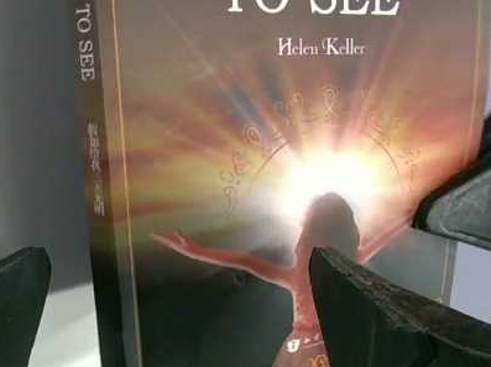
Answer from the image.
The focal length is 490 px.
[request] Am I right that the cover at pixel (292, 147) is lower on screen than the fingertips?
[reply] no
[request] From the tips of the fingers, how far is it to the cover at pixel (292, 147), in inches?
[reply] 1.9 inches
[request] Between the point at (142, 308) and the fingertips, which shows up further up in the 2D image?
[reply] the fingertips
